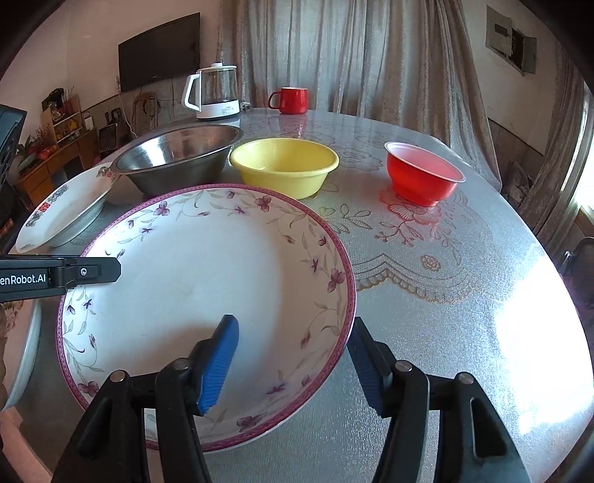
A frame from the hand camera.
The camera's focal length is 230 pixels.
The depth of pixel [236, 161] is 8 in.
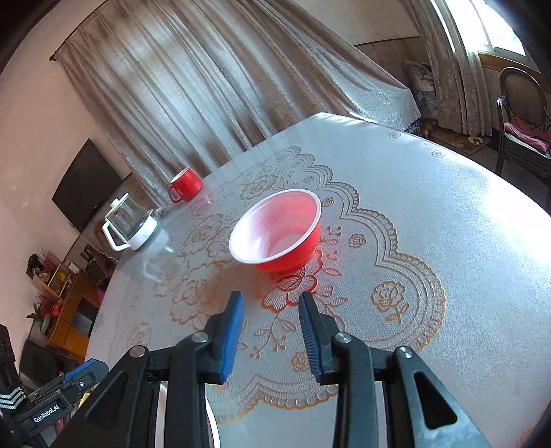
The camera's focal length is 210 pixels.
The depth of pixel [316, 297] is 8 in.
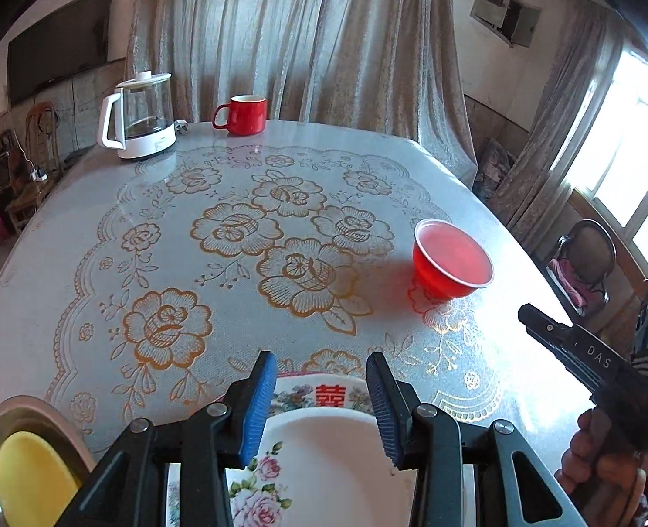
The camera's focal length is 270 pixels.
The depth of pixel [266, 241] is 12 in.
